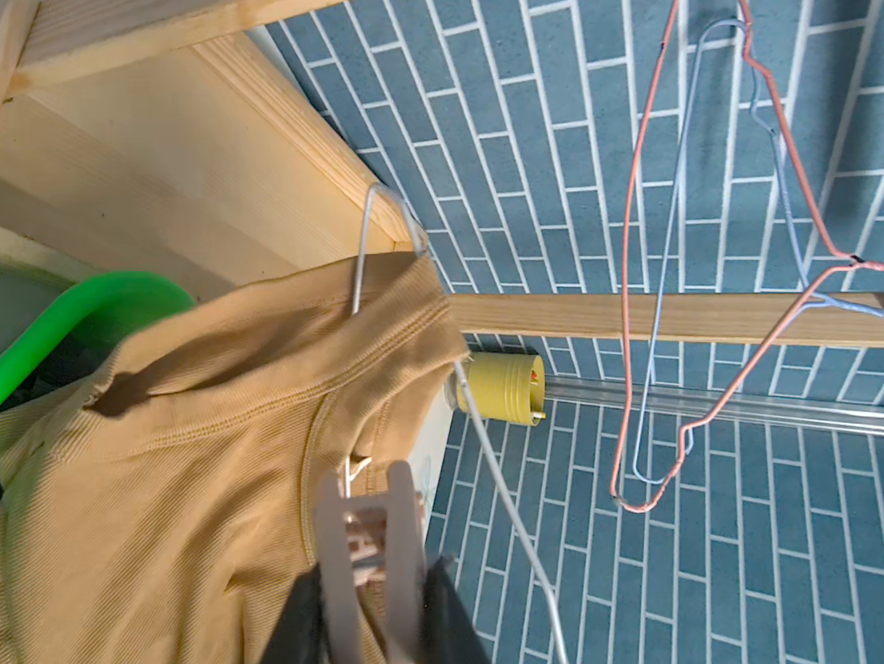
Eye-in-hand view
Estimate the camera's range to the pale pink clothespin @ (368, 550). [centimeters] Reply in plain English.
=> Its depth is about 8.7 centimetres.
The gripper should point straight at the pale pink clothespin @ (368, 550). How far must it move in each in-plane direction? [centimeters] Reply in plain English.
=> Jog 0.1 centimetres to the left and 1.1 centimetres up.
